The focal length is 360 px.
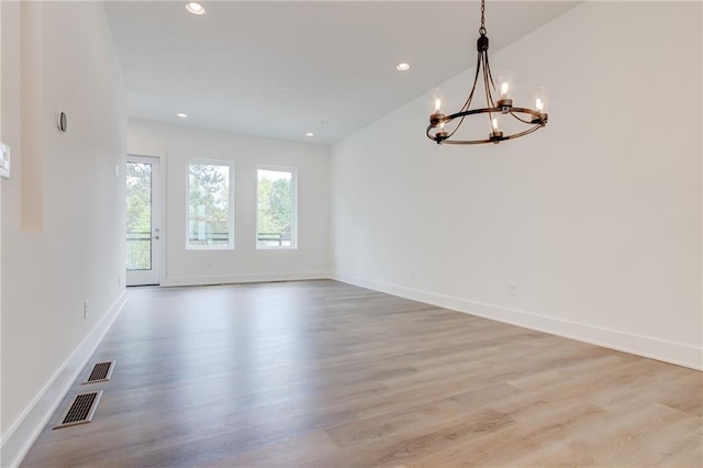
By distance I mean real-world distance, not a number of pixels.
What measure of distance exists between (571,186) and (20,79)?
404 centimetres

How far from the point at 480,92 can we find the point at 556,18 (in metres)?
0.99

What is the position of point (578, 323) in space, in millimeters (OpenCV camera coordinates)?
(2114, 834, 3350)

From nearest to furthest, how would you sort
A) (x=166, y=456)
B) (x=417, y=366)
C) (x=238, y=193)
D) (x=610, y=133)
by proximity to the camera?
(x=166, y=456) < (x=417, y=366) < (x=610, y=133) < (x=238, y=193)

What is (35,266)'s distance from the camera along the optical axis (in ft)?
5.78

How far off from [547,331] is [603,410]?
172 centimetres

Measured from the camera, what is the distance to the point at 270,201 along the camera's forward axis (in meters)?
7.73

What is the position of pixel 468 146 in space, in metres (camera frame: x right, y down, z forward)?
(1.47, -1.09, 4.50)

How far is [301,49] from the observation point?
13.0 feet

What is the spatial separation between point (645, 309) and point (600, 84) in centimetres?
197

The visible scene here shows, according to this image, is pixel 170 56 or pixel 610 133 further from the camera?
pixel 170 56

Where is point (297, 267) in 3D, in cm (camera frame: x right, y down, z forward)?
(-120, 74, 791)

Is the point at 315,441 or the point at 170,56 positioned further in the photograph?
the point at 170,56

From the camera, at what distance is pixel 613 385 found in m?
2.32

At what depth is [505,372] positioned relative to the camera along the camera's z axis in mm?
2504

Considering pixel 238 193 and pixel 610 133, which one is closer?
pixel 610 133

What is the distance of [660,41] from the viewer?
2.83m

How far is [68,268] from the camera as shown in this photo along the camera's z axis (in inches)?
91.0

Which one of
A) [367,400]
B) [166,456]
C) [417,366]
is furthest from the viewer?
[417,366]

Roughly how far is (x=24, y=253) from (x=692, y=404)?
356cm

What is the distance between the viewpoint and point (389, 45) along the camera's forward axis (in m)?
3.87

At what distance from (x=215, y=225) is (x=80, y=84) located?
188 inches

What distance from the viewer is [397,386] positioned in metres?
2.27
